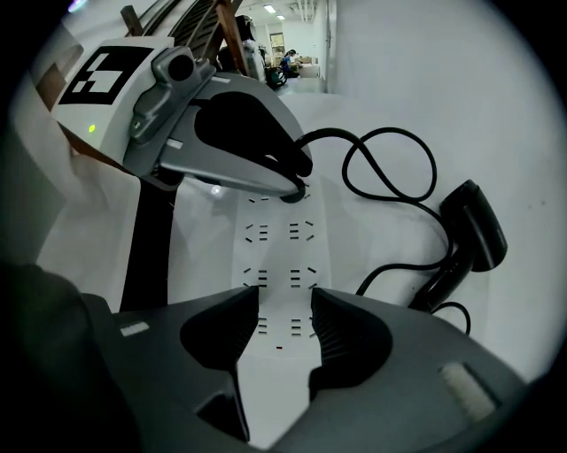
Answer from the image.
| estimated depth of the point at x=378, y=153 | 20.0 cm |
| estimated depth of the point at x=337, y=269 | 15.2 cm |
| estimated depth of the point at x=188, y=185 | 21.0 cm |
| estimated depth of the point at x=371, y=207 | 17.0 cm |
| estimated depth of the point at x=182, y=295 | 16.1 cm |
